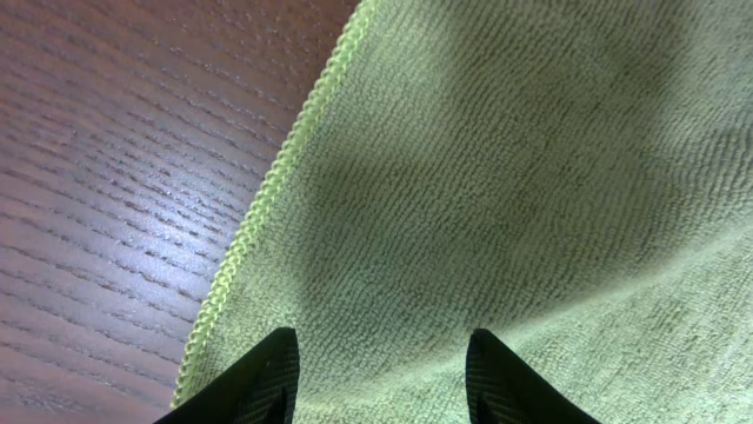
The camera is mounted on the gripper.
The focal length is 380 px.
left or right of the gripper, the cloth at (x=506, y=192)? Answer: Looks like right.
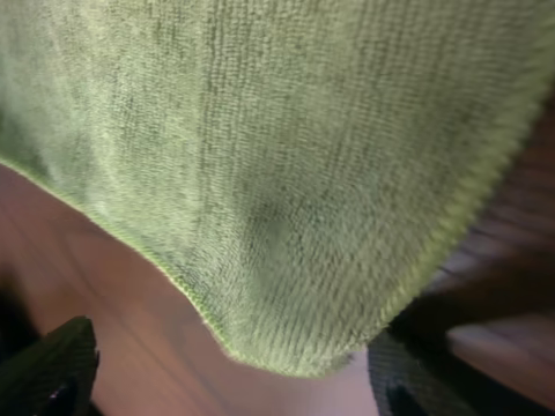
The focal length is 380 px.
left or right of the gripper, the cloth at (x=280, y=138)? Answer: Looks like right.
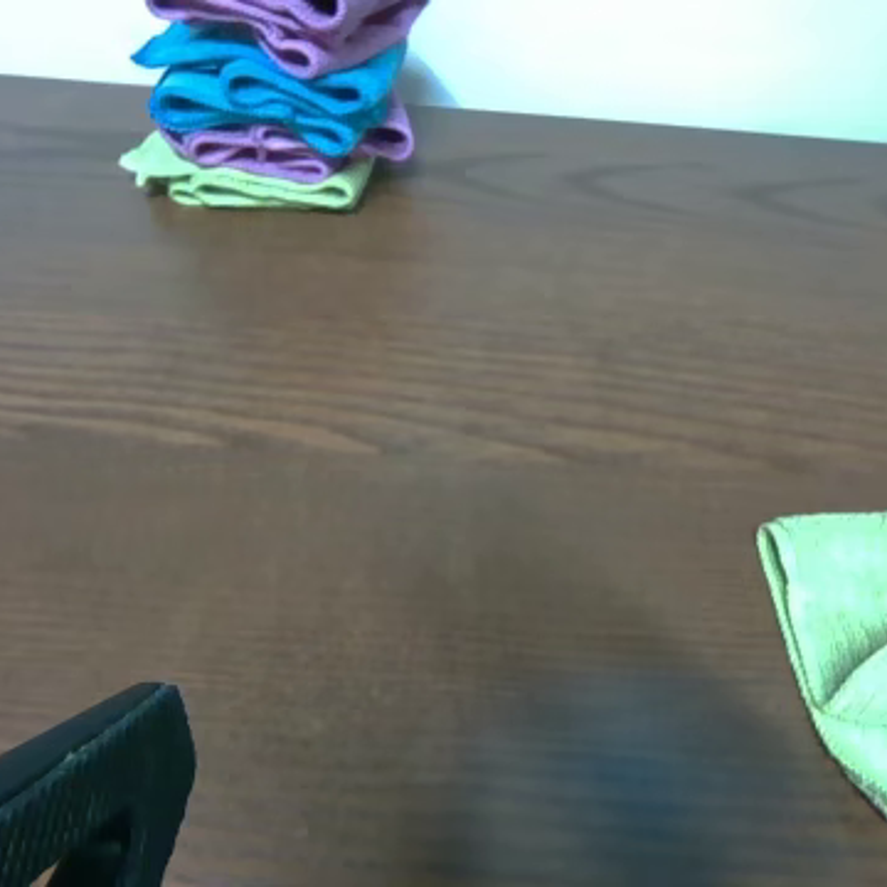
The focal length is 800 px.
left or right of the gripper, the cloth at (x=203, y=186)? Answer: Looks like left.
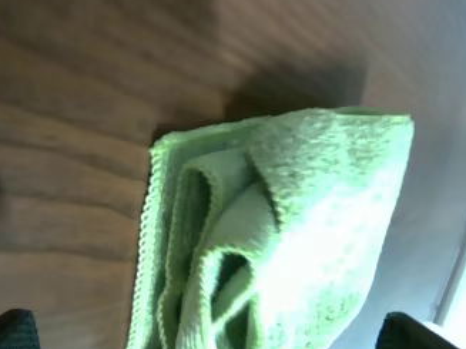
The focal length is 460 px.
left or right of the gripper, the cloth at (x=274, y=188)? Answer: Looks like right.
